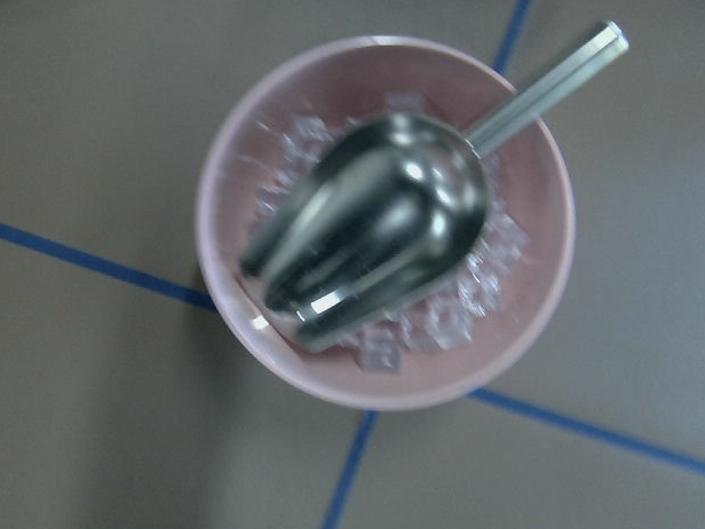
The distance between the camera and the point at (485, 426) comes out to 37.5 cm.
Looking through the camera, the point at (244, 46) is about 36.6 cm away.
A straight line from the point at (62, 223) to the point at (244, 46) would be 17.1 cm long.
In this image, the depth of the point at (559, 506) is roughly 37.9 cm.
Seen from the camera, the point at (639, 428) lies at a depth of 38.9 cm.
